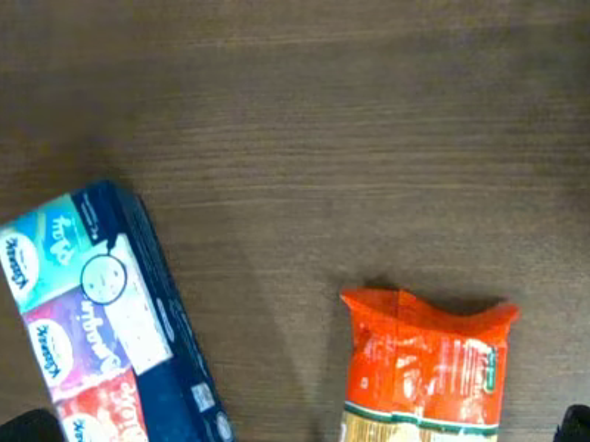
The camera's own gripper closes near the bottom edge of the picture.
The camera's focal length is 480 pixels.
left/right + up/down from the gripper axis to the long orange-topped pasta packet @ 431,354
right: 5.7 centimetres and down: 7.9 centimetres

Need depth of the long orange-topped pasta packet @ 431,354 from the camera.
24.9 centimetres

